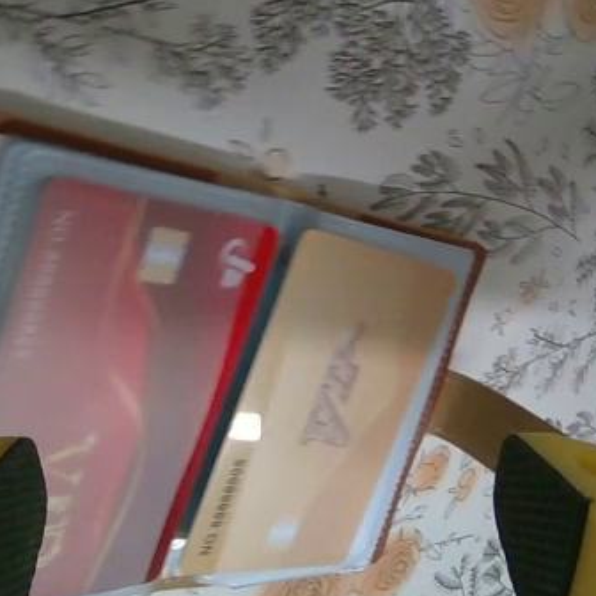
**Question:** If a cloth were dragged sideways across the view toward the left, which would be the final one it met, the red credit card at (x=119, y=380) or the tan credit card at (x=336, y=399)?
**Answer:** The red credit card

**Question:** From the camera's view, which side of the red credit card at (x=119, y=380) should you push, left or right, to slide it away from the tan credit card at (x=336, y=399)?
**Answer:** Right

